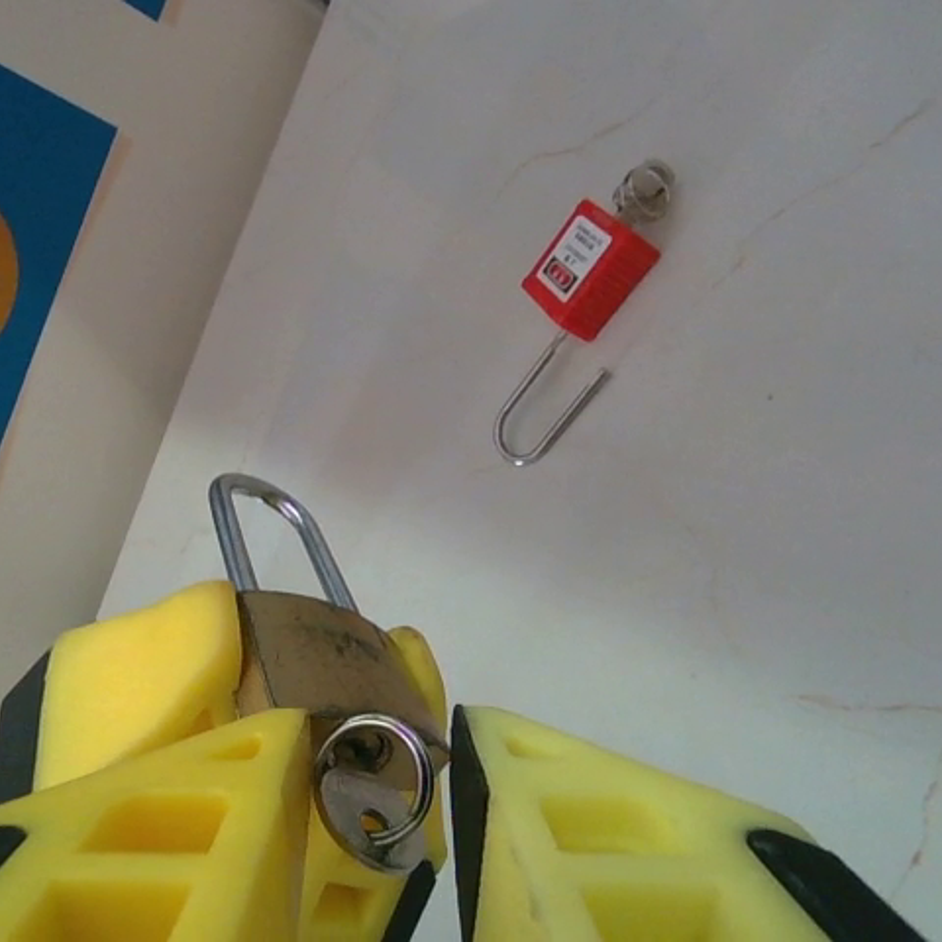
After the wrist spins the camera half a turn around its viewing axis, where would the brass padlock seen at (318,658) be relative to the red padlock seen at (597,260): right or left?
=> right
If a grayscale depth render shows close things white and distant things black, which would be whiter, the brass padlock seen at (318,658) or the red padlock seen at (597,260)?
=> the brass padlock
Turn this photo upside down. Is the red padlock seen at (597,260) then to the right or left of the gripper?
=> left
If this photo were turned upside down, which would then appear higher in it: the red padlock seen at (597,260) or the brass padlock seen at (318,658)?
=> the brass padlock
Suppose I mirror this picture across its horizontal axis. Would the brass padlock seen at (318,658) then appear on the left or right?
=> left
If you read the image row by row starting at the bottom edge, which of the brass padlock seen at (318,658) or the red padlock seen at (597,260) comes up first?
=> the brass padlock
